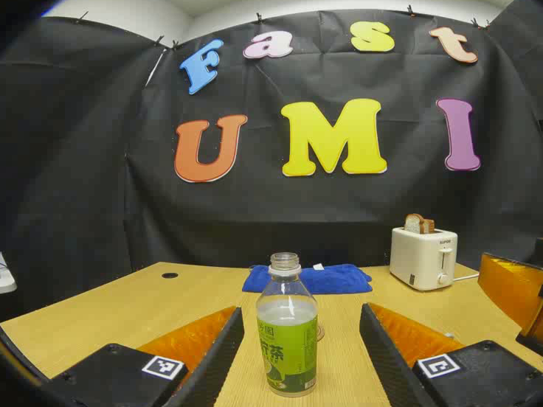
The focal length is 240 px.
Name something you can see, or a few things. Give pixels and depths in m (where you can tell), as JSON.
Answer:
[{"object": "folded blue towel", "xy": [316, 279], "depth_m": 0.571}, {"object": "uncapped water bottle", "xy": [287, 326]}, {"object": "white toaster", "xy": [423, 259], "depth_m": 0.424}, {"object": "light wooden tabletop", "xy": [124, 311], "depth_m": 0.367}]

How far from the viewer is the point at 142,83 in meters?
0.85

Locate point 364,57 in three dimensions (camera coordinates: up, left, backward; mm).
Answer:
(663, -340, -691)

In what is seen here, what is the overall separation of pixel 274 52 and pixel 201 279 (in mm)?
1005

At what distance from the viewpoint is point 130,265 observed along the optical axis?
0.78m

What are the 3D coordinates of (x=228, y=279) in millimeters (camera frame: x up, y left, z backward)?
(-240, 127, -621)

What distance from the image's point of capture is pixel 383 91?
670mm

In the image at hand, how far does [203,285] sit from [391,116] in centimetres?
82.5

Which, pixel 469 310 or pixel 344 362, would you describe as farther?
pixel 469 310

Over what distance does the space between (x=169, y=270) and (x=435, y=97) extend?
1.13 meters

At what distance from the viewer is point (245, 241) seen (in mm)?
737

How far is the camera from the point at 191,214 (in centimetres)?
77.1

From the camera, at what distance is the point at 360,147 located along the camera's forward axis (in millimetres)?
679

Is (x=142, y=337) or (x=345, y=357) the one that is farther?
(x=142, y=337)

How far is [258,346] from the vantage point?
298 millimetres

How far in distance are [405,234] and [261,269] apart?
1.363 feet

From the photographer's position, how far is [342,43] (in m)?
0.72

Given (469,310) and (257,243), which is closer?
(469,310)
